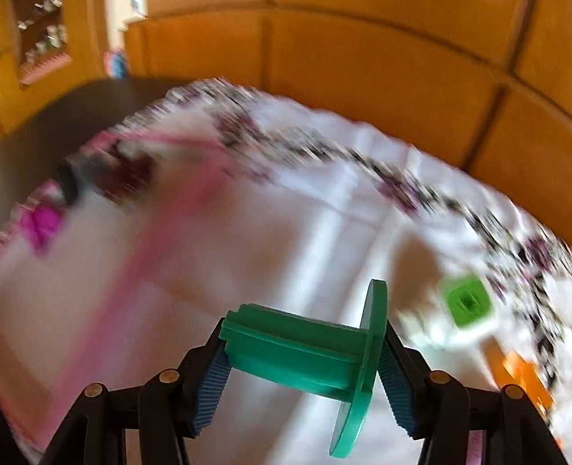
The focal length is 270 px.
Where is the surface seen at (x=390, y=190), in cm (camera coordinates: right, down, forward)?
(10.9, -4.5, 27.2)

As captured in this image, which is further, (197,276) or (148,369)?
(197,276)

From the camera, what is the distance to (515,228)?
255 mm

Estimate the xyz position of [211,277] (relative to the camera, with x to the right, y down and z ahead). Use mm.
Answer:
(-55, 32, 195)

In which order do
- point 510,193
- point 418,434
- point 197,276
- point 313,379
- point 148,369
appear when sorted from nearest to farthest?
point 418,434, point 313,379, point 148,369, point 197,276, point 510,193

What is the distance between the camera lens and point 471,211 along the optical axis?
10.49 inches

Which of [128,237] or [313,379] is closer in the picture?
[313,379]

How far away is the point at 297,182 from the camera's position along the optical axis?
0.877ft

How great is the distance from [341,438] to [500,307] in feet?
0.707

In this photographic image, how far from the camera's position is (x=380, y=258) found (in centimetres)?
21.6

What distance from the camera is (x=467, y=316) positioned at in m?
0.146

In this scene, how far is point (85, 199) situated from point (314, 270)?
25.7cm

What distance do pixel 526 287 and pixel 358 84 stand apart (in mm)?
366

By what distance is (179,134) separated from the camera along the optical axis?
32.4 cm

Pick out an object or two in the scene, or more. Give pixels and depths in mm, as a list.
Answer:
- bench cloth [332,215]: 242 mm
- green spool [309,358]: 88 mm

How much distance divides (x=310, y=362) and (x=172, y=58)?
2.282 feet

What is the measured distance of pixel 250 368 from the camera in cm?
9.5

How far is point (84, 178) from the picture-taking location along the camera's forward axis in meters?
0.227
